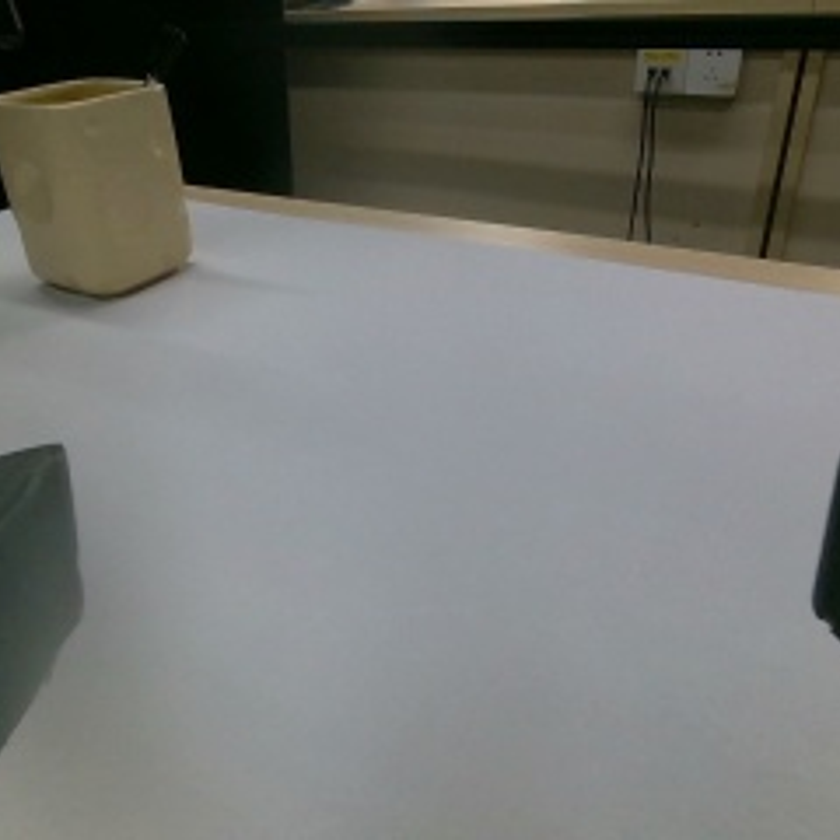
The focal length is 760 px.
Input: Width of the cup greater than 200 millimetres?
Output: nope
